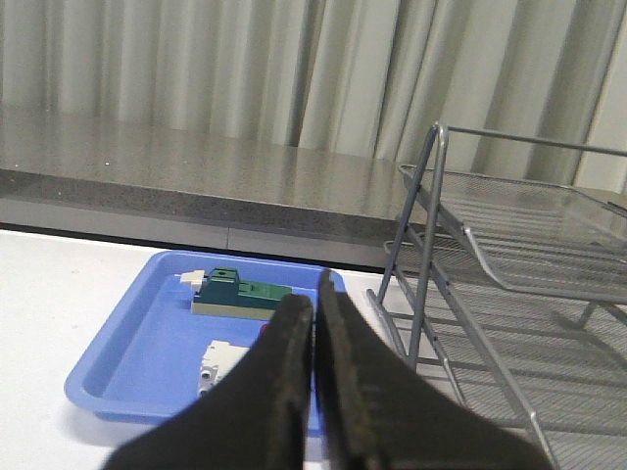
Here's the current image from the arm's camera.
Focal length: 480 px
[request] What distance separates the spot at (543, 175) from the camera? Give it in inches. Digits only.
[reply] 53.9
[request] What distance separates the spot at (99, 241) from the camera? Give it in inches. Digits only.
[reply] 28.9
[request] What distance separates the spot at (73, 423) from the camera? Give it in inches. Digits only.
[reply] 15.4
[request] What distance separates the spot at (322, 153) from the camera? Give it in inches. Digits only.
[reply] 50.1
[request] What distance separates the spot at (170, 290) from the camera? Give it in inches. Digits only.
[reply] 24.1
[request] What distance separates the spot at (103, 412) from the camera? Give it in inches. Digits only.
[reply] 14.6
